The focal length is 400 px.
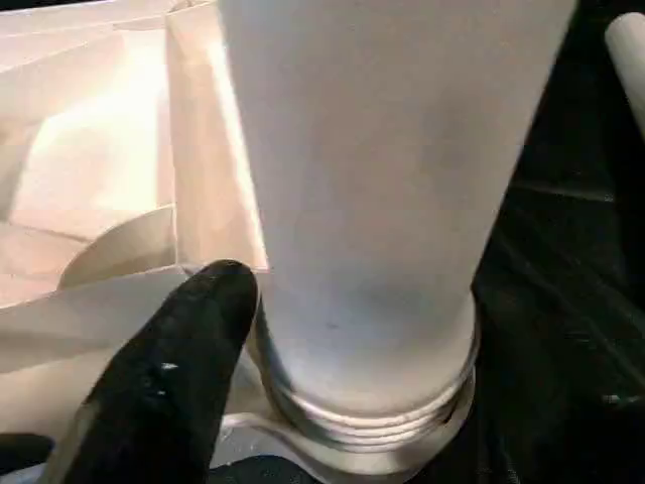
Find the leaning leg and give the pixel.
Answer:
(373, 201)

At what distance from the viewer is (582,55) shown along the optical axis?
0.842 feet

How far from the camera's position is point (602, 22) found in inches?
11.28

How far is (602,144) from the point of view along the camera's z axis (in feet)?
0.64
